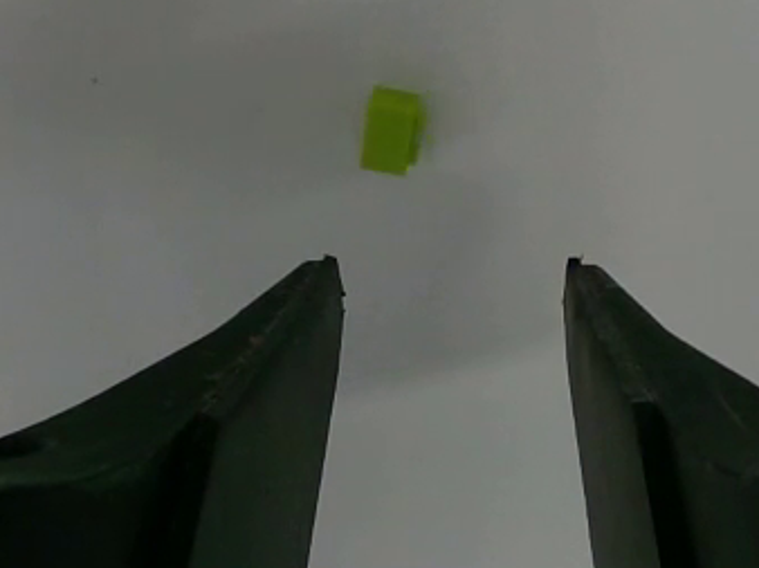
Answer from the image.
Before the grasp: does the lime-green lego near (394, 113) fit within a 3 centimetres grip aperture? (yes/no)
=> Yes
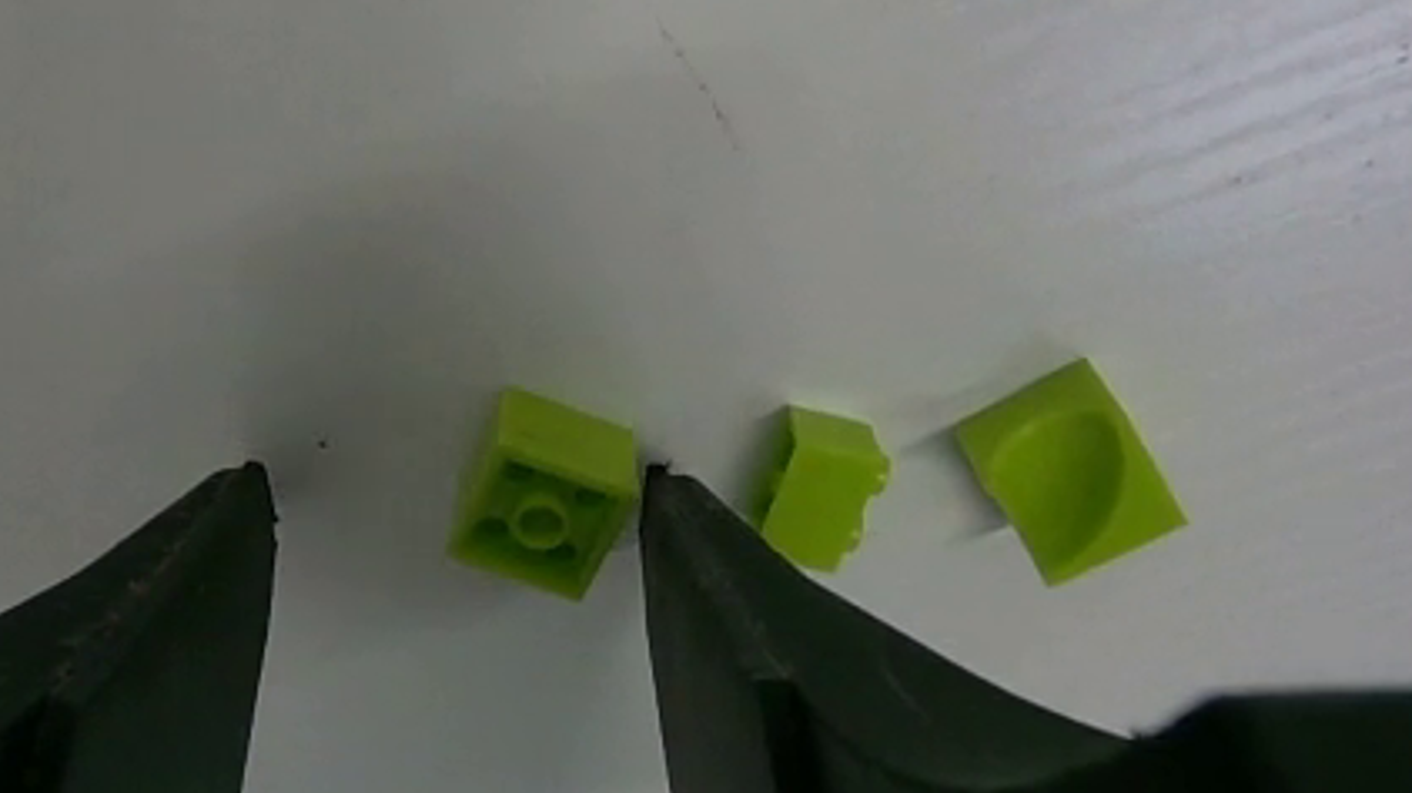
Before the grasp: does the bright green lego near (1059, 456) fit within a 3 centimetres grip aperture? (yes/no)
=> Yes
